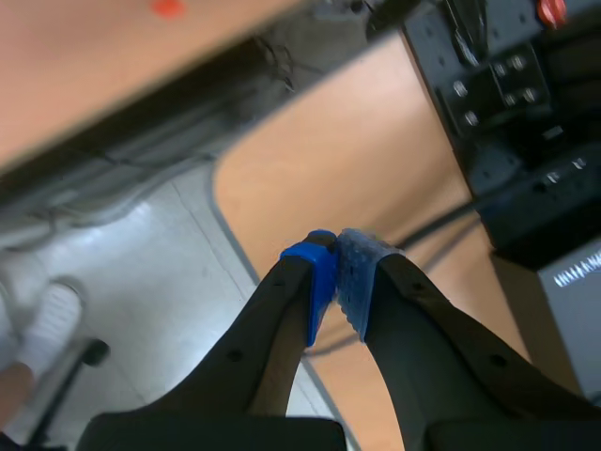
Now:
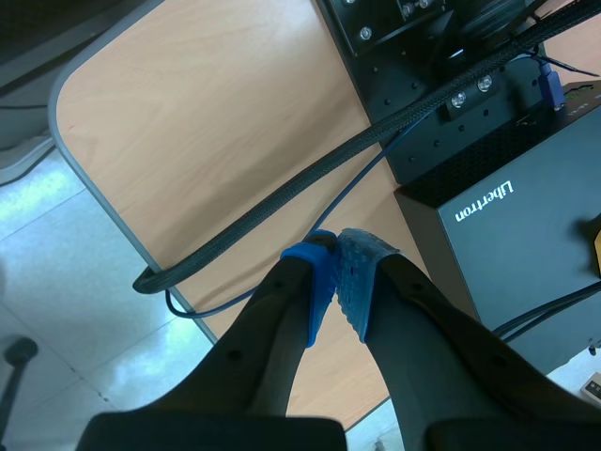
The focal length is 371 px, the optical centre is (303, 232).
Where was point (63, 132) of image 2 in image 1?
[219, 195]
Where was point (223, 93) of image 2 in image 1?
[345, 164]
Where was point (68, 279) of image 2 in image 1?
[147, 312]
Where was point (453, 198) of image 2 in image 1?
[553, 262]
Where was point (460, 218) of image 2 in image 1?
[562, 284]
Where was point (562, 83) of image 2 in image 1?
out of view
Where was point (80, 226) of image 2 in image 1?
[163, 264]
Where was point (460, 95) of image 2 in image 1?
[556, 172]
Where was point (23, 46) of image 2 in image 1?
[170, 119]
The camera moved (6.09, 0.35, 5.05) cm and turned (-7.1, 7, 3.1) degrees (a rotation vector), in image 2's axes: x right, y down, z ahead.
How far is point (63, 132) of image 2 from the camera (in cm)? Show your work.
In image 1: (219, 195)
Lens distortion: small
With the camera's turn undone = (219, 195) rotated by (7.1, -7, -3.1) degrees = (164, 152)
Disparity in x = 164 - 63 = 101 px
Pixels from centre = 164 - 303 = -139 px
Depth = (focal length * move right - pixels from centre * move ahead) / disparity = (371 * 6.09 - (-139) * 5.05) / 101 = (2259.39 - (-701.95)) / 101 = 2961.34 / 101 = 29.3 cm
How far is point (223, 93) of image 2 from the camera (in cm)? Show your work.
In image 1: (345, 164)
Lens distortion: small
With the camera's turn undone = (345, 164) rotated by (7.1, -7, -3.1) degrees = (295, 115)
Disparity in x = 295 - 223 = 72 px
Pixels from centre = 295 - 303 = -8 px
Depth = (focal length * move right - pixels from centre * move ahead) / disparity = (371 * 6.09 - (-8) * 5.05) / 72 = (2259.39 - (-40.4)) / 72 = 2299.79 / 72 = 31.9 cm
